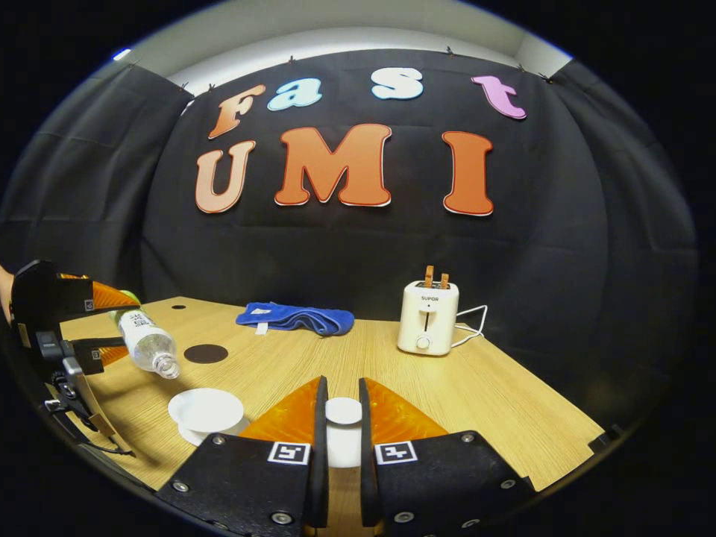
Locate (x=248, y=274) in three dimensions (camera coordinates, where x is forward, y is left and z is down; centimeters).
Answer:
(77.3, 38.4, 2.4)

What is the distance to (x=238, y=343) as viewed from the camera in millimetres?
486

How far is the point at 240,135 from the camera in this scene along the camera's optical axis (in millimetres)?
722

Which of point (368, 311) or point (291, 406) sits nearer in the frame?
point (291, 406)

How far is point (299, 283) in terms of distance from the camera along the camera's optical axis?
0.748 meters

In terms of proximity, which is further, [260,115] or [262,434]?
[260,115]

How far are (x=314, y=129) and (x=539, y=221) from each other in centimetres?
80.0

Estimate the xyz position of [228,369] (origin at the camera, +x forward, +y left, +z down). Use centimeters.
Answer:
(35.7, 23.8, 21.3)

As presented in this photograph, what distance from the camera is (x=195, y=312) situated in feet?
2.180

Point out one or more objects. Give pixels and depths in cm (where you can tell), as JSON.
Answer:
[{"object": "blue cloth", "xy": [297, 317], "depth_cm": 64.6}, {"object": "toaster", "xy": [428, 317], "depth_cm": 46.8}, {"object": "lid", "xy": [343, 412]}, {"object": "cup", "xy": [205, 412]}, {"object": "wooden table", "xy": [457, 388], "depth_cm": 32.5}]

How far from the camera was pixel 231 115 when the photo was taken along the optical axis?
736mm

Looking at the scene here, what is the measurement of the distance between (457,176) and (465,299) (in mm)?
412

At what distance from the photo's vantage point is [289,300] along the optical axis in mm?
763

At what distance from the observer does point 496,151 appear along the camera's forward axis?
565 mm

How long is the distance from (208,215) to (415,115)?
83.7 cm

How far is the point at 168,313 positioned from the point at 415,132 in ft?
3.460

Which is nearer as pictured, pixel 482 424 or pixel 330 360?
pixel 482 424

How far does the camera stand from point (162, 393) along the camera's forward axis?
22.0cm
